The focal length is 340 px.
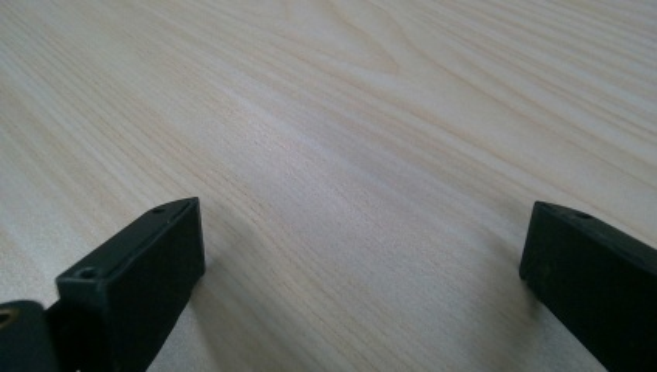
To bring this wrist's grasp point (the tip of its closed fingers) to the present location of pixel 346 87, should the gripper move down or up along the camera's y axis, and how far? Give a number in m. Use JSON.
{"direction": "up", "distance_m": 0.044}

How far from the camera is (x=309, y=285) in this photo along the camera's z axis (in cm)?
9.6

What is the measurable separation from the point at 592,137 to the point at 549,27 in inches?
2.30

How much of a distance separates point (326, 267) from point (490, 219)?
0.05 meters

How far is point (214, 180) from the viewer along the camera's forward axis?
112 millimetres

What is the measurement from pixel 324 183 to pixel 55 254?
0.277 feet

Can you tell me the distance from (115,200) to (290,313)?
6.8 cm

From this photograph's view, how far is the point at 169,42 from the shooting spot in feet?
0.47

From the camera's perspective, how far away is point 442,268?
9.9cm

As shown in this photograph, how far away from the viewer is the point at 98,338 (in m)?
0.05

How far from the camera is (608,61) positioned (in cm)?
13.7

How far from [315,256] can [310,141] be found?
0.134 ft

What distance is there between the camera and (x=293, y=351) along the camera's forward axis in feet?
0.29

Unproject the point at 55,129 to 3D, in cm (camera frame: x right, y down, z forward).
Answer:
(-10.0, -2.1, 12.2)

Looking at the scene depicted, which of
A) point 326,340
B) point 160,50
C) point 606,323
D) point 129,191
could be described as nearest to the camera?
point 606,323

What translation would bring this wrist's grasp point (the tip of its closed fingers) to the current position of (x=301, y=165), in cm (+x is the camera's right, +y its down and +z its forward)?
(-1.8, -1.4, 0.2)

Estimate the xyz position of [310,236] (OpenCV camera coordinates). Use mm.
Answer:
(-5, 15, 103)

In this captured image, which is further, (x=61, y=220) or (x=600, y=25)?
(x=600, y=25)

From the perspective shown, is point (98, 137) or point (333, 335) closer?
point (333, 335)

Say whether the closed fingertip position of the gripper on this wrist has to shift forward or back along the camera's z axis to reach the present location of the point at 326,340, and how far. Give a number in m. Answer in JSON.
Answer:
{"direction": "back", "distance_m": 0.022}

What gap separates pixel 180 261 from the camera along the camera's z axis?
0.233 feet

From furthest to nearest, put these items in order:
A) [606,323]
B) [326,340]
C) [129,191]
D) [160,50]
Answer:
[160,50], [129,191], [326,340], [606,323]

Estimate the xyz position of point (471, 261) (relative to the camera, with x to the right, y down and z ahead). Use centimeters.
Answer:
(4.3, 2.2, 9.9)

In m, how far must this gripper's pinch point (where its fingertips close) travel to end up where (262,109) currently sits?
0.05

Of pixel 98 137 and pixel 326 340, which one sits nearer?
pixel 326 340

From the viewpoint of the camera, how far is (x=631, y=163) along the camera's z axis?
114 mm
